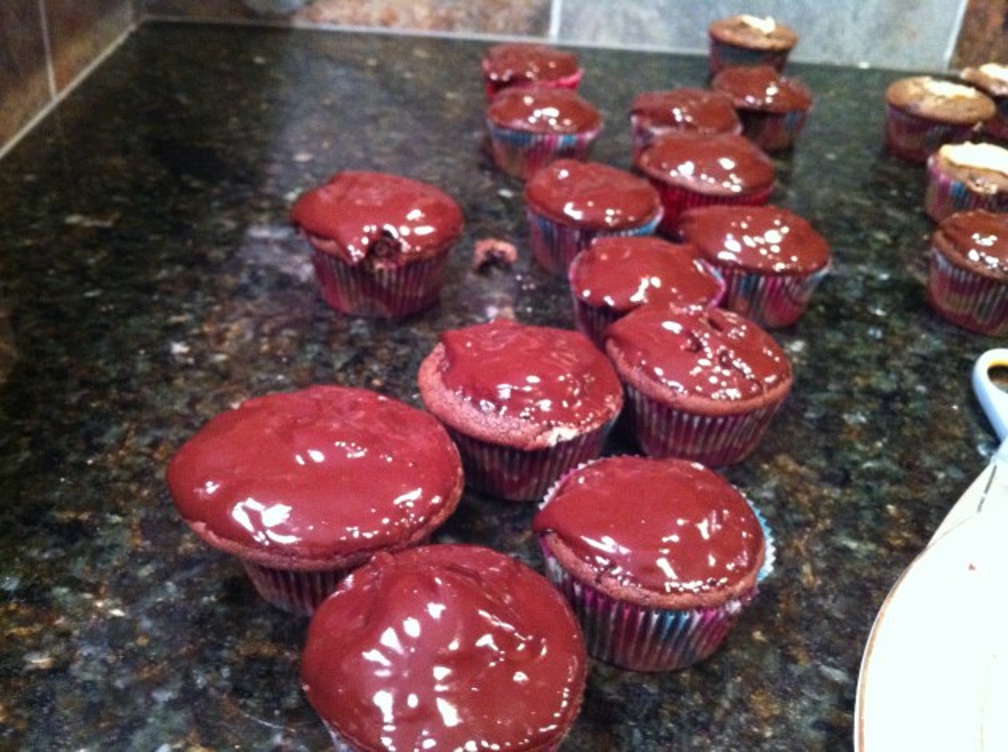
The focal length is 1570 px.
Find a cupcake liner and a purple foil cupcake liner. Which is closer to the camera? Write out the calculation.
Cupcake liner: at (648, 623), depth ≈ 49.9 cm
Purple foil cupcake liner: at (695, 431), depth ≈ 59.0 cm
Compare the depths: 49.9 < 59.0
Closer to the camera: cupcake liner
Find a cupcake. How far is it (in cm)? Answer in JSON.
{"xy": [316, 485], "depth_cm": 50.1}
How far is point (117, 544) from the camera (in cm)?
53.8
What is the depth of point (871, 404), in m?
0.656
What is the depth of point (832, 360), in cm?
68.6
